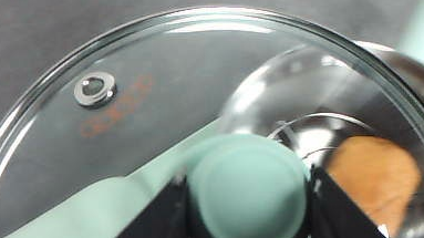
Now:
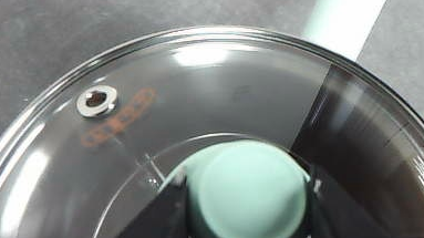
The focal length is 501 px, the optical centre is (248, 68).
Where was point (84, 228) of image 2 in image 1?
hidden
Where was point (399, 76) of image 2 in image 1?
out of view
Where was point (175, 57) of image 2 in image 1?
moved
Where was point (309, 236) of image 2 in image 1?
on the gripper
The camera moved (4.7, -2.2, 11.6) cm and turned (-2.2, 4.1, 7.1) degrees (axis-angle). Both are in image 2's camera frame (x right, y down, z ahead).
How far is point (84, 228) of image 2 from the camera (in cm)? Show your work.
Same point in image 1: hidden, so can't triangulate
Estimated depth ≈ 16.7 cm
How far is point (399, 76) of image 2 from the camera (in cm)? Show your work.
Same point in image 1: out of view, so can't triangulate
Estimated depth ≈ 35.0 cm
